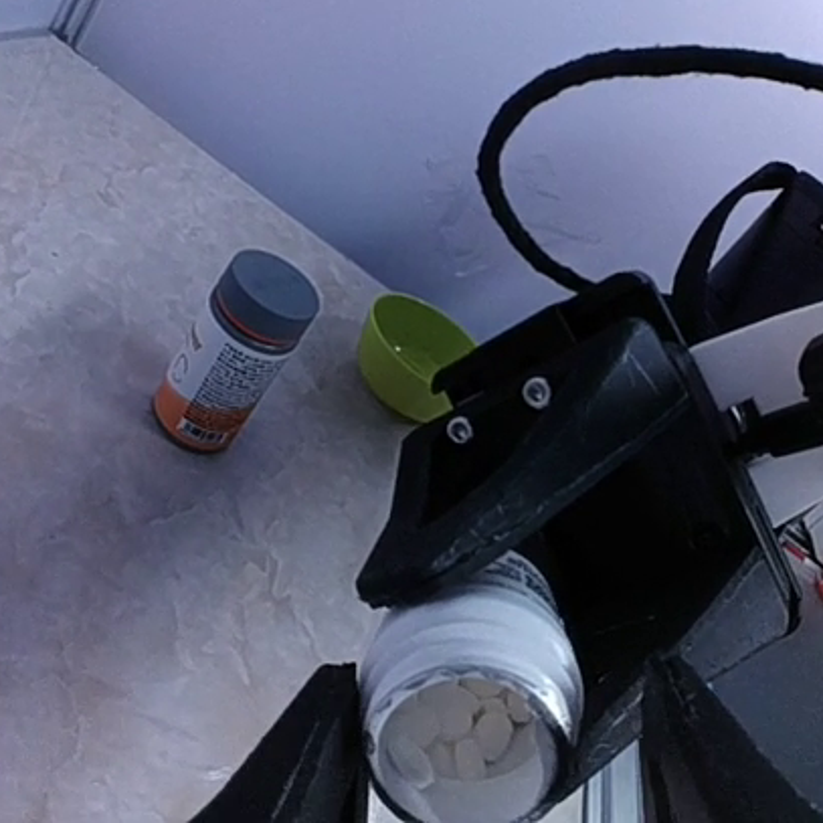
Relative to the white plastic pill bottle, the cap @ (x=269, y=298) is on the left in the image.
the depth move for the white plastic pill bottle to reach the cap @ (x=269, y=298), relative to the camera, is farther
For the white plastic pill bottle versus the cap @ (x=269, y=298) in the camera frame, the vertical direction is down.
